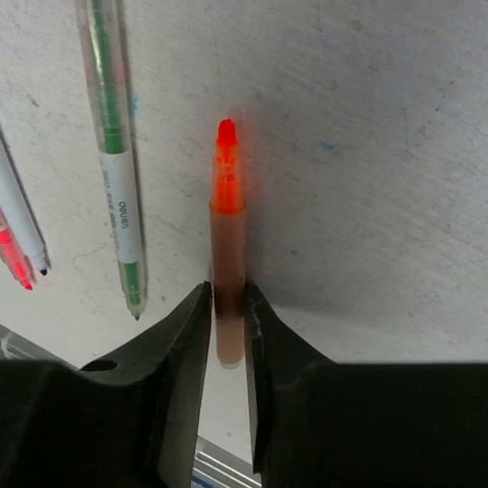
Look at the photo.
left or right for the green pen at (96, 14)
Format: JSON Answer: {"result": "left"}
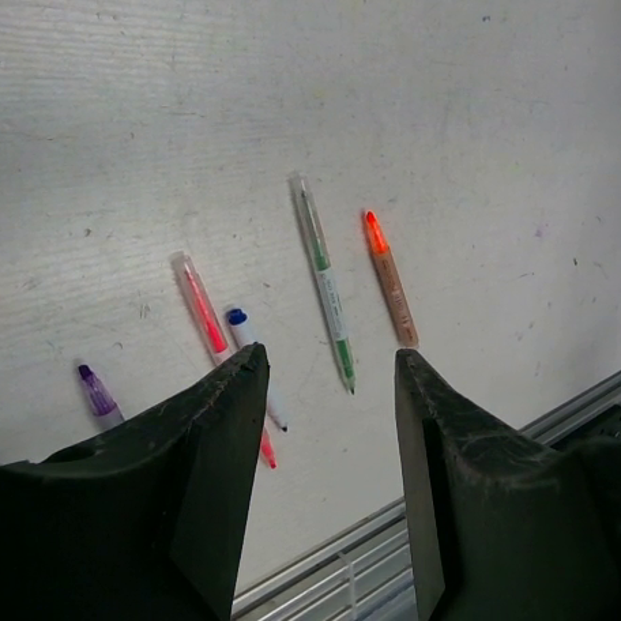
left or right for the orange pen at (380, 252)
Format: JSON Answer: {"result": "right"}
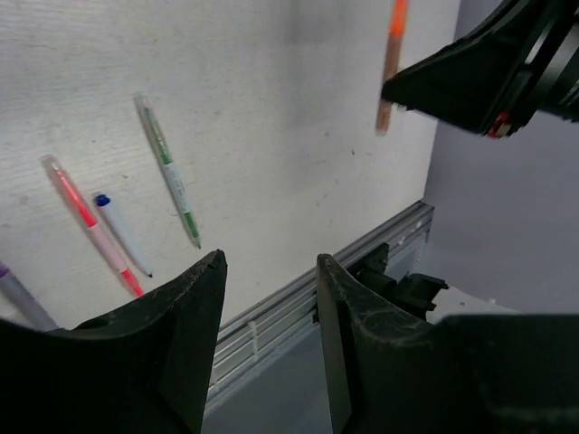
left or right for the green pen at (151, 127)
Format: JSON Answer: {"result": "left"}
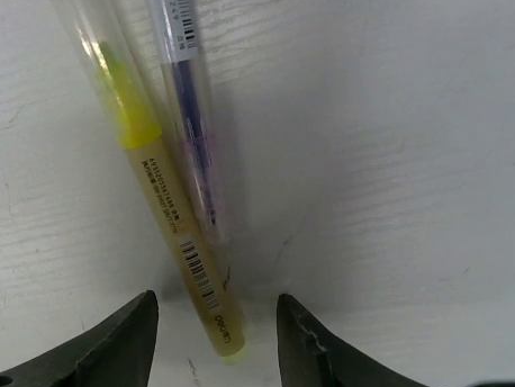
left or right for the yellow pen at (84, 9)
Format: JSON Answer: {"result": "left"}
